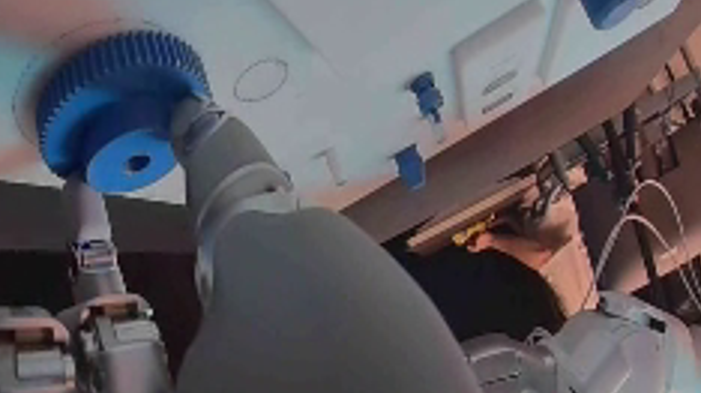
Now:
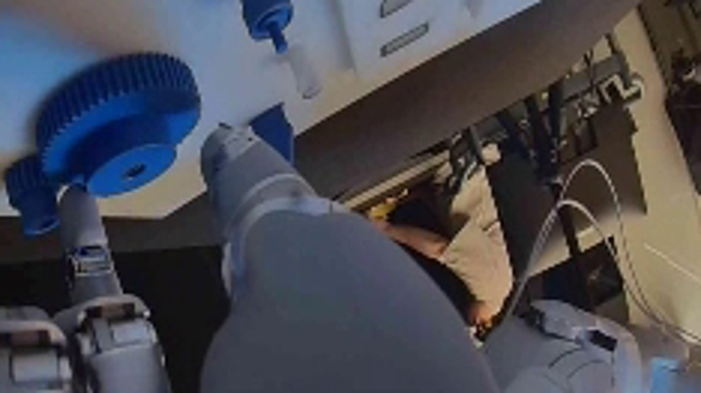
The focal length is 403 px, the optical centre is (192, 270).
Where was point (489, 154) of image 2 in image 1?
[574, 177]
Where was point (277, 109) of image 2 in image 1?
[413, 147]
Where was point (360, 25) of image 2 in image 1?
[472, 99]
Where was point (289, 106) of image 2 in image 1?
[419, 145]
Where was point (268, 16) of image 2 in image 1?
[432, 105]
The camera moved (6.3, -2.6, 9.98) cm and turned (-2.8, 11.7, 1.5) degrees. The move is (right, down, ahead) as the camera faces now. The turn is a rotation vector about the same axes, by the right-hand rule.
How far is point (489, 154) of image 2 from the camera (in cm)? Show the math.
Same point in image 1: (574, 177)
Lens distortion: too large to triangulate
Estimated depth ≈ 108.4 cm
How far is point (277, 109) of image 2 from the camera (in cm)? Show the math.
Same point in image 1: (413, 147)
Lens distortion: too large to triangulate
Estimated depth ≈ 19.7 cm
